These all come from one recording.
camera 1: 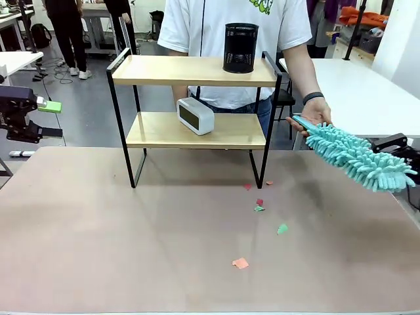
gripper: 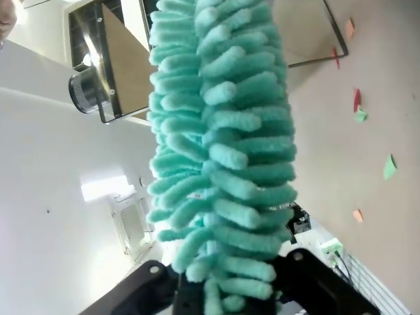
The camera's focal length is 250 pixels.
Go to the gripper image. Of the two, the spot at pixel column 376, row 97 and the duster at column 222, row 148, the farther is the spot at pixel column 376, row 97.
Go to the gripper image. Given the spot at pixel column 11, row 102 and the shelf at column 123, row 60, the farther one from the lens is the spot at pixel column 11, row 102.
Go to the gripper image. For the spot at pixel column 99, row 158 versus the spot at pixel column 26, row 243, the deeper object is the spot at pixel column 99, row 158.
